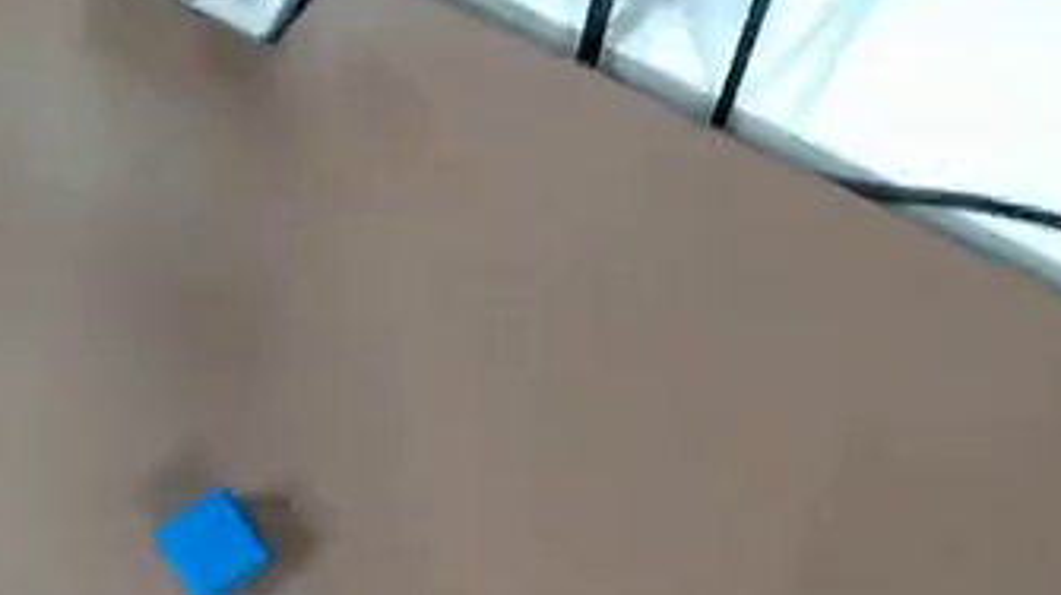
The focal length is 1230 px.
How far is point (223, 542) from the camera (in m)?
0.304
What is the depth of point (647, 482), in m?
0.327
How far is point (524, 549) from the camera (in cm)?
31.8
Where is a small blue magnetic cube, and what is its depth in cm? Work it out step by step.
Pixel: (210, 545)
Edge pixels: (190, 507), (239, 589)
Size in pixels = √((239 − 190)² + (589 − 507)²) = 96 px
Actual size ≈ 2.4 cm
Distance from the camera = focal length × actual size ÷ size in pixels = 1230 × 2.4 ÷ 96 = 30.8 cm
